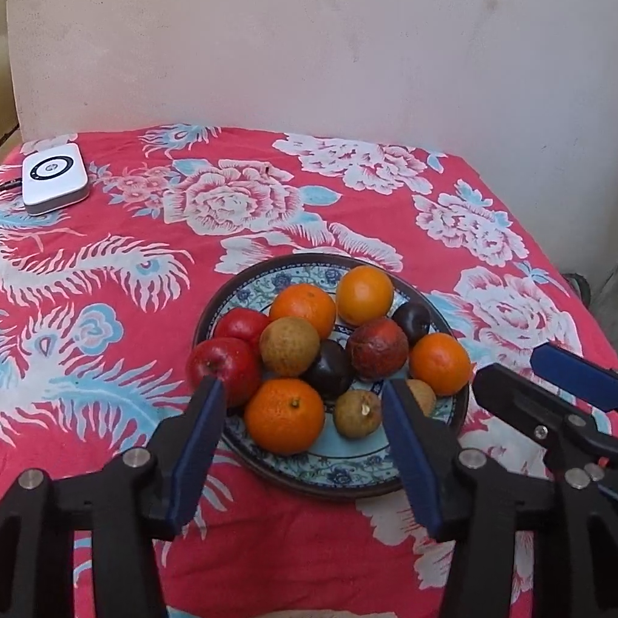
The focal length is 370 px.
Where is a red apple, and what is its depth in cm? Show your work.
Pixel: (230, 361)
Opposite edges: (191, 352), (259, 385)
Apparent span = sqrt((259 - 191)^2 + (385 - 352)^2) = 76 px
Real span: about 3.1 cm
Distance from the camera = focal length * real span / apparent span = 370 * 3.1 / 76 = 15.1 cm
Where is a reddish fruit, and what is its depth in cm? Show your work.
Pixel: (378, 345)
Opposite edges: (352, 363), (404, 334)
Apparent span = sqrt((404 - 352)^2 + (363 - 334)^2) = 60 px
Real span: about 3.0 cm
Distance from the camera = focal length * real span / apparent span = 370 * 3.0 / 60 = 18.5 cm
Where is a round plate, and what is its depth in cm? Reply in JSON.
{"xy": [338, 468], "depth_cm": 15.6}
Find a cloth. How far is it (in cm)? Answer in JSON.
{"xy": [48, 336], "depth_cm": 17.4}
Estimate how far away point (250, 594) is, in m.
0.113
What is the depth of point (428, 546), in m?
0.137
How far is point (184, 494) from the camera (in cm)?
7.1
